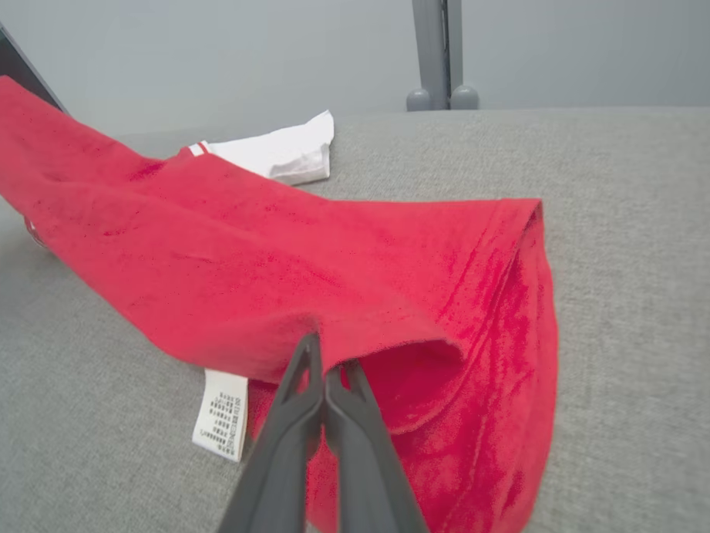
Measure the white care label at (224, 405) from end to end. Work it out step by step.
True span ≈ 3.0 cm
Endpoints: (215, 454), (231, 374)
Apparent span = sqrt((231 - 215)^2 + (454 - 374)^2) = 82 px
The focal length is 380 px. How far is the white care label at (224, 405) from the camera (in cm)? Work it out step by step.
Distance = focal length * true span / apparent span = 380 * 3.0 / 82 = 13.9 cm
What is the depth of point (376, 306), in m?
0.135
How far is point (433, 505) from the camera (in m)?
0.113
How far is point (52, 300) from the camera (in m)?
0.255
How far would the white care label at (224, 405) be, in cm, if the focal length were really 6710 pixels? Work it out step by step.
Distance = focal length * true span / apparent span = 6710 * 3.0 / 82 = 245.5 cm
